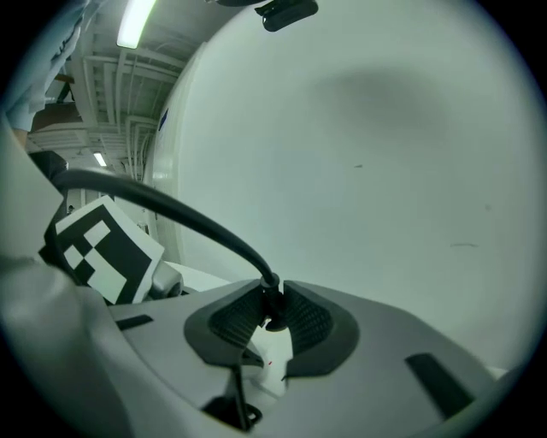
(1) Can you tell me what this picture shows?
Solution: A fisheye view from a gripper shows its two dark-padded fingers with a black cable running between them, a black-and-white patterned marker on the left, a large pale surface filling much of the view, and a ceiling with pipes and lights in the background.
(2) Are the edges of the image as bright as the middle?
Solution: No, the corners fade to black around the wide, rounded view.
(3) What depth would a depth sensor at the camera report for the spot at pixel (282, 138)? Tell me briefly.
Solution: Maybe 18.9 cm.
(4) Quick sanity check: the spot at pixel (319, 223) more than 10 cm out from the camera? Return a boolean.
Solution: true
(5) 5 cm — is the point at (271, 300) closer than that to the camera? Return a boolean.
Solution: false
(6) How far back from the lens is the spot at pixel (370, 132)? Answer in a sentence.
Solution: The spot at pixel (370, 132) sits about 12.4 cm away.
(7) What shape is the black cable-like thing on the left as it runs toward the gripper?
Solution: It is long and thin, bending in a smooth curve.
